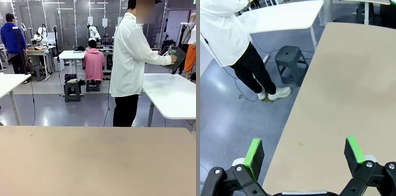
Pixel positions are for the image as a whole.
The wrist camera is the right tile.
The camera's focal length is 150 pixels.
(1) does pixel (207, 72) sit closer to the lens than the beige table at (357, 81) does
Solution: no
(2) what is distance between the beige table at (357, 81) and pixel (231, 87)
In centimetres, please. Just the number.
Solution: 210.1
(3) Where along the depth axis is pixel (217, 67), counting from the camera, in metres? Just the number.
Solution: 2.792
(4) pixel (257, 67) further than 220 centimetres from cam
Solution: no
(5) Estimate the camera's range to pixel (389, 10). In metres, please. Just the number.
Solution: 1.492
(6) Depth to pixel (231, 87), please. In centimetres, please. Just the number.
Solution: 228.0
